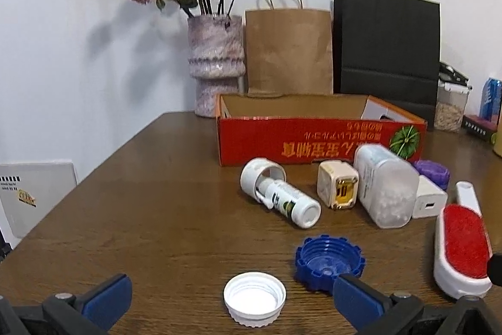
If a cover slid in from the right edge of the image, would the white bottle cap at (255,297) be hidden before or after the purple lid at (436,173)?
After.
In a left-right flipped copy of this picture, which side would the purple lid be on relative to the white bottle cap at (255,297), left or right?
Left.
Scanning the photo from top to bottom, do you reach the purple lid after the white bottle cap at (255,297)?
No.
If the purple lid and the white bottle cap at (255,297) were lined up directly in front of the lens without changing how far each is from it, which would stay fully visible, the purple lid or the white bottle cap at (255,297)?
The white bottle cap.
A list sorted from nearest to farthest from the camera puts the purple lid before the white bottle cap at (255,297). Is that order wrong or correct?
Wrong.
